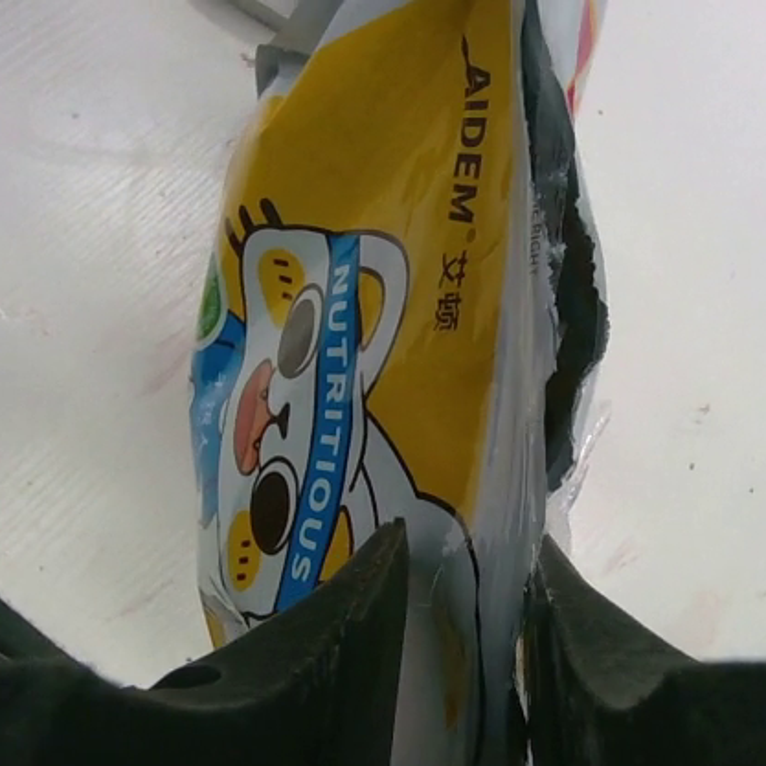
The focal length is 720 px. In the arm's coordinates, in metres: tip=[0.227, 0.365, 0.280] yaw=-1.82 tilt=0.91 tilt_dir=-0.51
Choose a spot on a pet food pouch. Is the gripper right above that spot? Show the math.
Pet food pouch: at (383, 335)
Spot straight below the gripper: (462, 540)
Gap right in the picture ≈ -0.012 m
Gap up in the picture ≈ 0.044 m
Picture right, in the arm's axes = (cos(yaw), sin(yaw)) = (cos(-1.82), sin(-1.82)) = (-0.247, -0.969)
Picture up, in the arm's axes = (-sin(yaw), cos(yaw)) = (0.969, -0.247)
Move = gap right * picture right + gap up * picture up = -0.012 * (-0.247, -0.969) + 0.044 * (0.969, -0.247) = (0.046, 0.001) m
New position = tip + move = (0.227, 0.365) + (0.046, 0.001) = (0.273, 0.366) m
Distance to move = sqrt(0.046^2 + 0.001^2) = 0.046 m
Lined up (within 0.02 m)? 0.046 >= 0.02, so no
